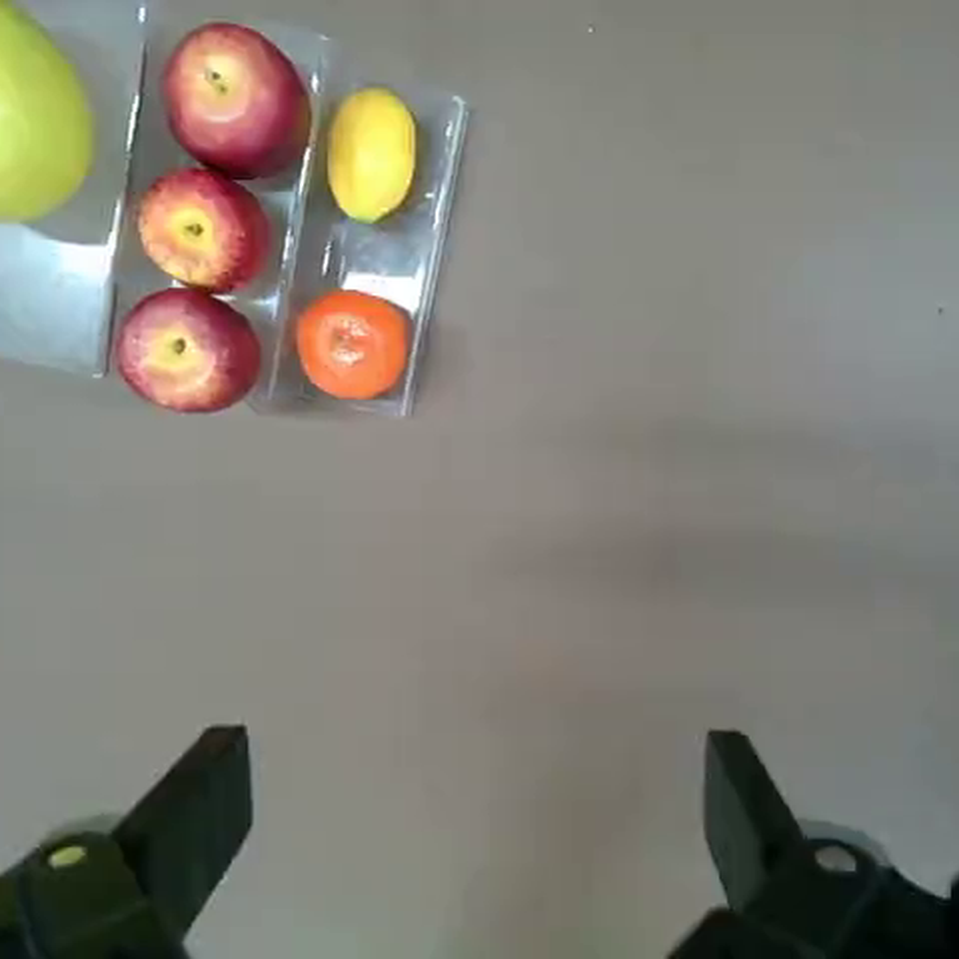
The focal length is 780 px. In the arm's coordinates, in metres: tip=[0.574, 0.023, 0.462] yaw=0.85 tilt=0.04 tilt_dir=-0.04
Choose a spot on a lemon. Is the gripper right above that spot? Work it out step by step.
Lemon: at (374, 128)
Where the gripper would land: (506, 461)
Gap right in the picture ≈ -0.080 m
Gap up in the picture ≈ 0.225 m
Picture right, in the arm's axes = (cos(yaw), sin(yaw)) = (cos(0.85), sin(0.85)) = (0.660, 0.751)
Picture up, in the arm's axes = (-sin(yaw), cos(yaw)) = (-0.751, 0.660)
Move = gap right × picture right + gap up × picture up = -0.080 × (0.660, 0.751) + 0.225 × (-0.751, 0.660) = (-0.222, 0.088) m
New position = tip + move = (0.574, 0.023) + (-0.222, 0.088) = (0.352, 0.111) m
Distance to move = √((-0.222)² + 0.088²) = 0.239 m
Lined up (within 0.02 m)? 0.239 ≥ 0.02, so no
